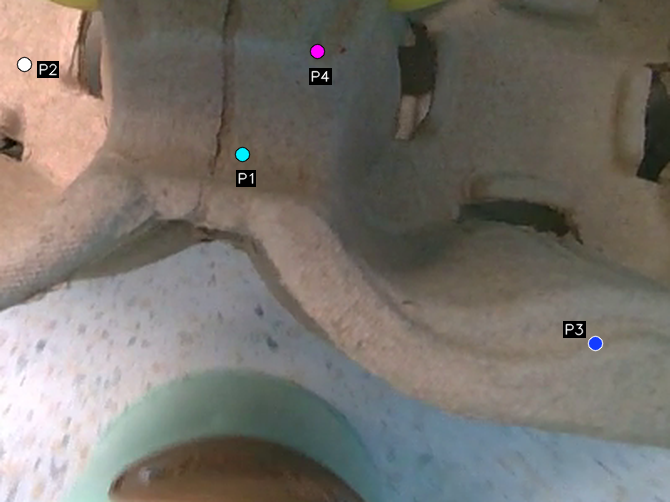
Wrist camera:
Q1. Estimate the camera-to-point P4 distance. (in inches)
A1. 3.1

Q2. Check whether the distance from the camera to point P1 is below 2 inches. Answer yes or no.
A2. no

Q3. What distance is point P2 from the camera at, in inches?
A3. 3.9

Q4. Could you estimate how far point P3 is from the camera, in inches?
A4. 3.1

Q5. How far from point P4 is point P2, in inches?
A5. 2.1

